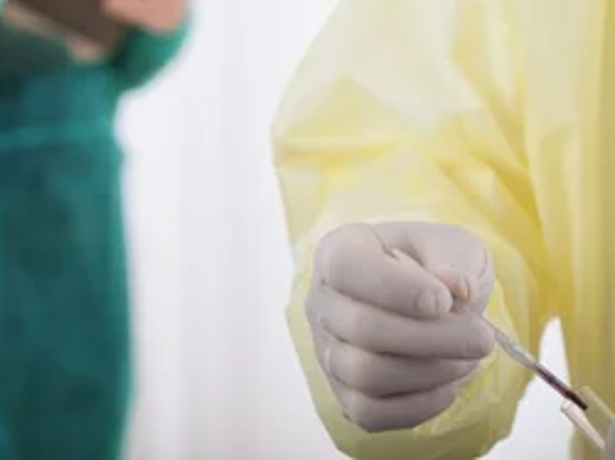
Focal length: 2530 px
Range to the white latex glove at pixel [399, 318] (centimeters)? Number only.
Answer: 138.4
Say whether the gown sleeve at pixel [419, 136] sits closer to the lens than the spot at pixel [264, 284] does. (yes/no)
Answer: Yes
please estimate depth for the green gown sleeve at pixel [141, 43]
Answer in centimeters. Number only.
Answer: 249.2
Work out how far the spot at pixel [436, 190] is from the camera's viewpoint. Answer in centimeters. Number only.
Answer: 150.3
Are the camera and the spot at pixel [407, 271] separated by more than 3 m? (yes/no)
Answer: No
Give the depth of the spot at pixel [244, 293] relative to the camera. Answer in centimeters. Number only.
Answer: 297.7
